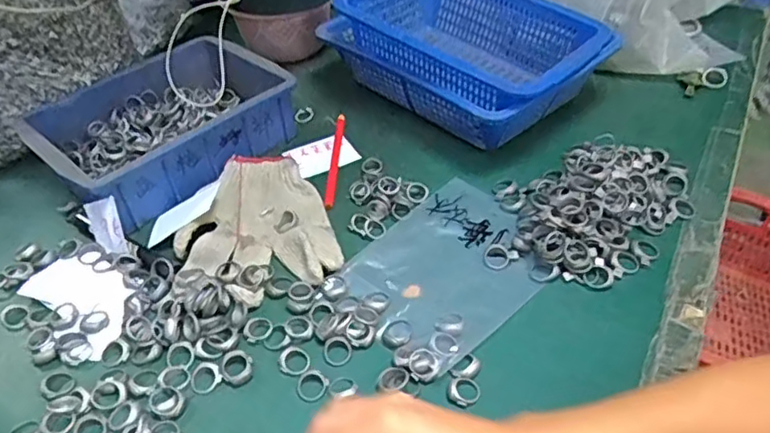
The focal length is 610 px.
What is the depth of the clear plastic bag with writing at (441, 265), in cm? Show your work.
Edge pixels: (378, 331), (515, 222)
Actual size parallel to the image plane ≈ 15.3 cm
Apparent size = sqrt((515 - 378)^2 + (331 - 222)^2) = 175 px
Depth = focal length * actual size / apparent size = 610 * 15.3 / 175 = 53.3 cm
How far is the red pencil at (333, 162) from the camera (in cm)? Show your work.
Edge pixels: (341, 113), (327, 210)
Actual size parallel to the image plane ≈ 10.5 cm
Apparent size = sqrt((341 - 327)^2 + (210 - 113)^2) = 98 px
Depth = focal length * actual size / apparent size = 610 * 10.5 / 98 = 65.4 cm
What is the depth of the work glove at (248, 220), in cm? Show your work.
Edge pixels: (172, 246), (341, 247)
Actual size parallel to the image plane ≈ 15.9 cm
Apparent size = sqrt((341 - 172)^2 + (247 - 246)^2) = 169 px
Depth = focal length * actual size / apparent size = 610 * 15.9 / 169 = 57.4 cm
